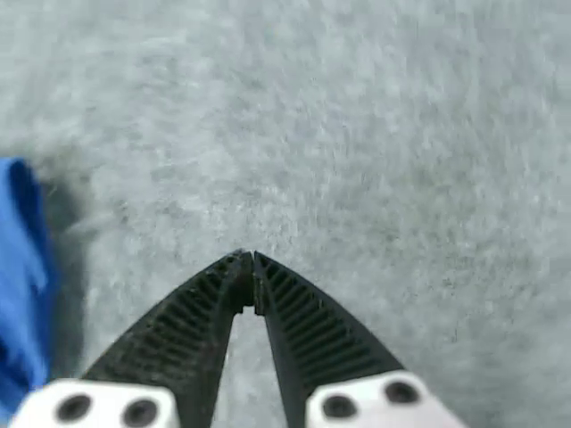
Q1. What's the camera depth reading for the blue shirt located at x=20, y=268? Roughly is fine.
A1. 174 mm

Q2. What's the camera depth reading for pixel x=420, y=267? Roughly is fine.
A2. 197 mm

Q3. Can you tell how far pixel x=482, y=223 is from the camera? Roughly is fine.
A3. 202 mm

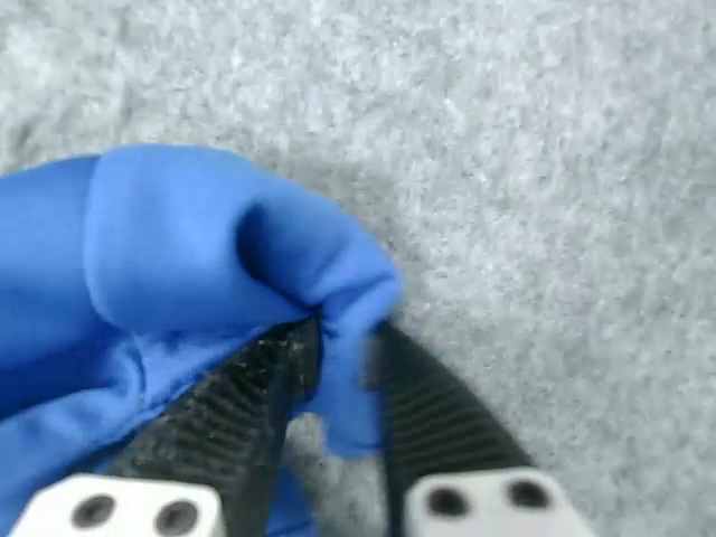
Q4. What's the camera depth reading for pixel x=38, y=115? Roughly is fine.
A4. 130 mm

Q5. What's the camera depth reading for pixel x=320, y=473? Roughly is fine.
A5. 143 mm

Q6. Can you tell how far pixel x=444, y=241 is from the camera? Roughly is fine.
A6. 132 mm

